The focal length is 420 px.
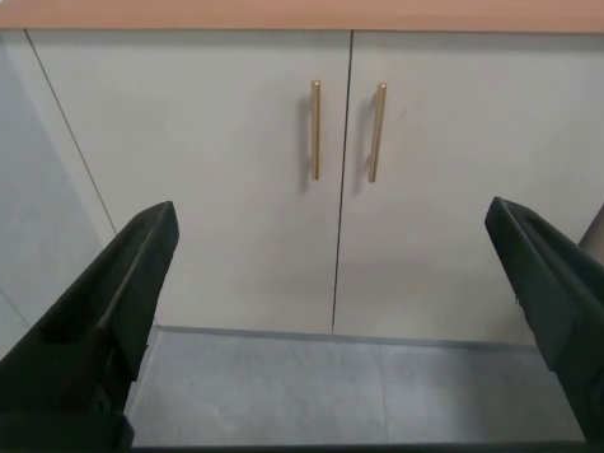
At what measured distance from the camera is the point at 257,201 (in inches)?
26.38

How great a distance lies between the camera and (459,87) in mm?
523

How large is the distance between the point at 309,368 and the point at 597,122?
74.2 centimetres

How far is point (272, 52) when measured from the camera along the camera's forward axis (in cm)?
50.6

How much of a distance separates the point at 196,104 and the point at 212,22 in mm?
116

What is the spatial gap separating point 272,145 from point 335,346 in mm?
597

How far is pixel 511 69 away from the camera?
0.50 m

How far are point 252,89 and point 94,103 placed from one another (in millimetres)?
224

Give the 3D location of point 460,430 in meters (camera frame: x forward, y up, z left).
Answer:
(0.867, -0.437, -0.339)

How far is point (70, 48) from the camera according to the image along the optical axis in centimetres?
52.2

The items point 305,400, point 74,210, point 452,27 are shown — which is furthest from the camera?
point 305,400

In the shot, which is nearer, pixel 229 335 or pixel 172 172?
pixel 172 172

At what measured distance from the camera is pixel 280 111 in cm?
55.9

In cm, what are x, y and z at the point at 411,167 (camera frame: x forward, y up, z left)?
(60.8, 8.6, -15.9)

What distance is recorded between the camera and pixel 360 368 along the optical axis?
3.186ft

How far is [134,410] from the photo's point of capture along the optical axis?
35.67 inches

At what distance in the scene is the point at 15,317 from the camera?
0.56 meters

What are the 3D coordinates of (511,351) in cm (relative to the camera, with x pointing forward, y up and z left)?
(99.6, -30.7, -51.2)

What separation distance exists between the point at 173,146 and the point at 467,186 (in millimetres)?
443

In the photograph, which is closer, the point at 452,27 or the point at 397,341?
the point at 452,27

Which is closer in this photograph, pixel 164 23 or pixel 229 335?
pixel 164 23

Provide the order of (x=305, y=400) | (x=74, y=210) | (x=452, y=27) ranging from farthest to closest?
(x=305, y=400), (x=74, y=210), (x=452, y=27)

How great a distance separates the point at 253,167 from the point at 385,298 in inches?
15.33
